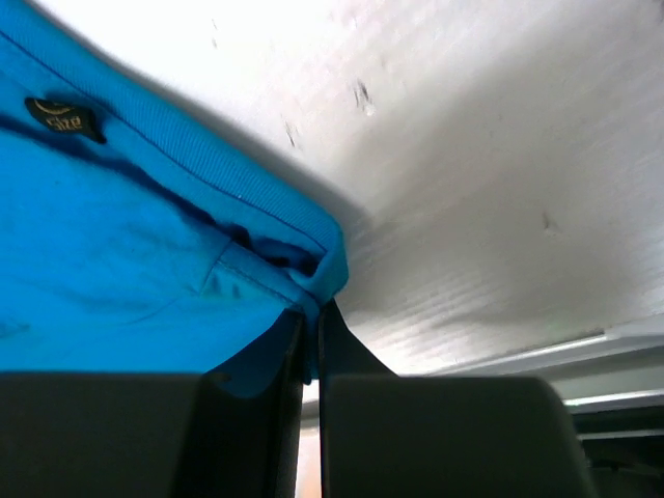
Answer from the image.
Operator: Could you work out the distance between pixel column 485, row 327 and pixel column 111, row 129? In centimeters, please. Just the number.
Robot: 12.9
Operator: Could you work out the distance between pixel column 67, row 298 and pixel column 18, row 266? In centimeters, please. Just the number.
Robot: 2.3
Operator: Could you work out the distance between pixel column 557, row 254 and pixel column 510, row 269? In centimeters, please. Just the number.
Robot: 1.3
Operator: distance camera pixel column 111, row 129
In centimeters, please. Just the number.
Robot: 10.6
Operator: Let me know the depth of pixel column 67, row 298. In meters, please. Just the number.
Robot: 0.176
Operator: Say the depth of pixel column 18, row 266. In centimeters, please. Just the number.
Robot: 16.4
